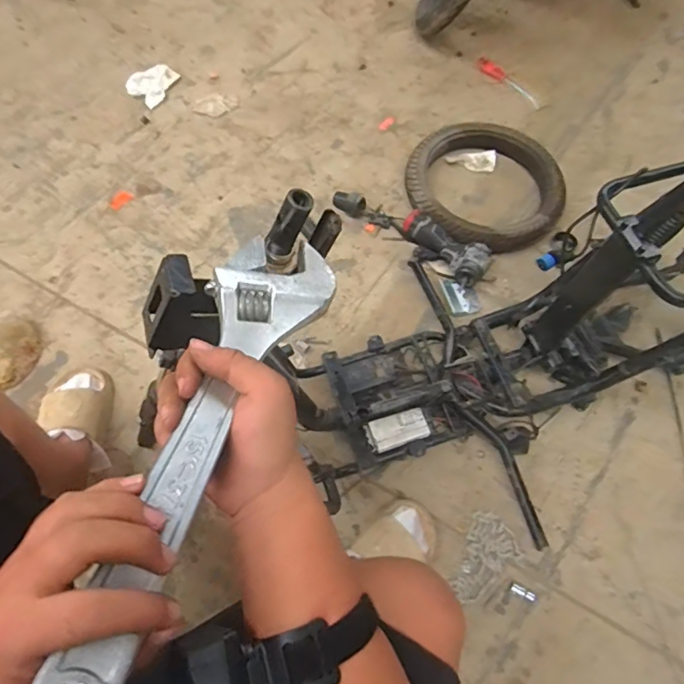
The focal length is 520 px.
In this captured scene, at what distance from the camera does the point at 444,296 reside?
1.102 metres

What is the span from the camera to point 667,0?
158.6cm

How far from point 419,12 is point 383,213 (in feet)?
2.346

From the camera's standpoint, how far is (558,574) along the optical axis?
2.934 ft

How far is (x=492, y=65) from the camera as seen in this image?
1.453 meters

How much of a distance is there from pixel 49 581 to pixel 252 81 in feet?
4.588

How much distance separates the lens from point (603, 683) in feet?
2.721

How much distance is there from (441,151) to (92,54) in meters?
0.971

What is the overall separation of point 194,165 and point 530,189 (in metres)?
0.811

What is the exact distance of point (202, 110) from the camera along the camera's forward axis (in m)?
1.330

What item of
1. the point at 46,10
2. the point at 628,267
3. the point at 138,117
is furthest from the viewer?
the point at 46,10

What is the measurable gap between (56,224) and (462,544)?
107.0cm

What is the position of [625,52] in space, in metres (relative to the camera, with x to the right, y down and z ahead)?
(0.801, -0.818, 1.482)

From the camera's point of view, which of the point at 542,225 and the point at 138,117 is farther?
the point at 138,117

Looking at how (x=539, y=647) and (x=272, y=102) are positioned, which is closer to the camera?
(x=539, y=647)

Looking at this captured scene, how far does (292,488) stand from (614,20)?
1.799 metres

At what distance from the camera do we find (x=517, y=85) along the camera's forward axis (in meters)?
1.431

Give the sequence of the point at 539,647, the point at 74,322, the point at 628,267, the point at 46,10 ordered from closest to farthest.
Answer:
the point at 628,267 → the point at 539,647 → the point at 74,322 → the point at 46,10

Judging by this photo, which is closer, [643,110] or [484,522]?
[484,522]

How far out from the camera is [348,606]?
0.328m

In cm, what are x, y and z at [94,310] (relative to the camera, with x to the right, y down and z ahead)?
(-51.6, -6.6, 108.5)

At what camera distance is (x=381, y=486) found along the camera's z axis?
3.130 ft

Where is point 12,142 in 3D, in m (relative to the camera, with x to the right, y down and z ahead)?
(-0.801, -0.486, 1.265)
